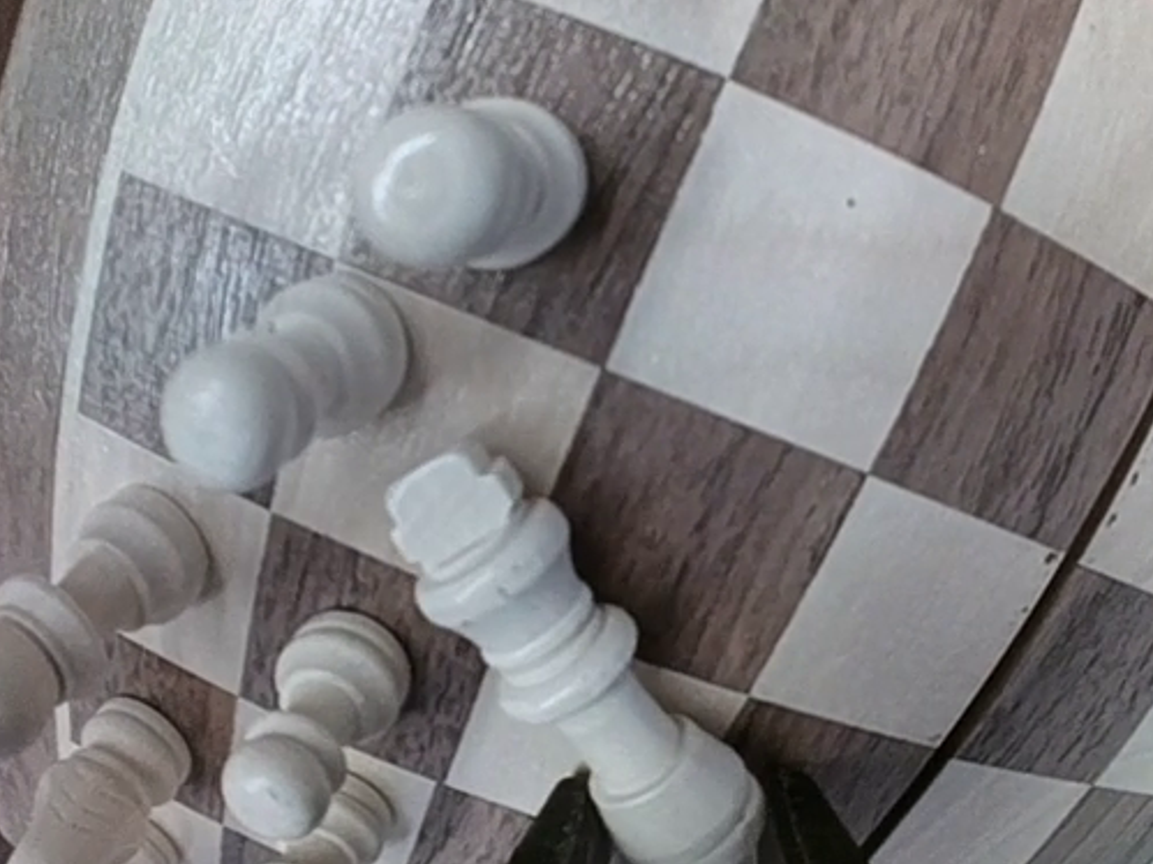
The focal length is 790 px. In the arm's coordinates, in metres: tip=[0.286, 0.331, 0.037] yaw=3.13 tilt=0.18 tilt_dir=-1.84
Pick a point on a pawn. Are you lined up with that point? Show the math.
Pawn: at (479, 183)
Spot straight below the gripper: (685, 810)
Error right in the picture ≈ -0.013 m
Error up in the picture ≈ 0.077 m
Picture right, in the arm's axes = (cos(yaw), sin(yaw)) = (cos(3.13), sin(3.13)) = (-1.000, 0.012)
Picture up, in the arm's axes = (-sin(yaw), cos(yaw)) = (-0.012, -1.000)
Move = error right × picture right + error up × picture up = -0.013 × (-1.000, 0.012) + 0.077 × (-0.012, -1.000) = (0.012, -0.077) m
New position = tip + move = (0.286, 0.331) + (0.012, -0.077) = (0.298, 0.254) m
Length of the move = √(0.012² + (-0.077)²) = 0.078 m
Lined up (within 0.02 m)? 0.078 ≥ 0.02, so no
